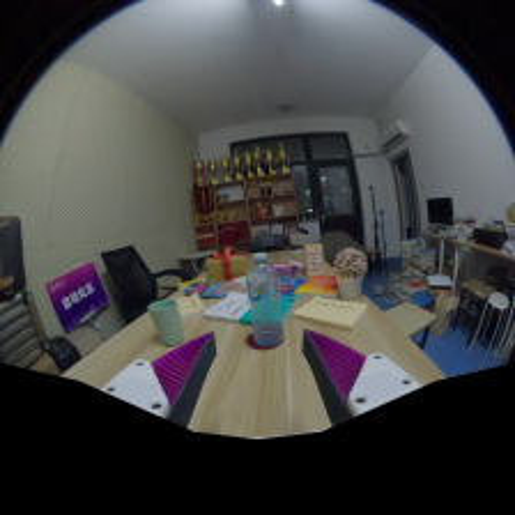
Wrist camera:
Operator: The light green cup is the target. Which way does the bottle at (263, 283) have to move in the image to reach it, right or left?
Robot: left
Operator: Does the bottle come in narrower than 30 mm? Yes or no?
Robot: No.
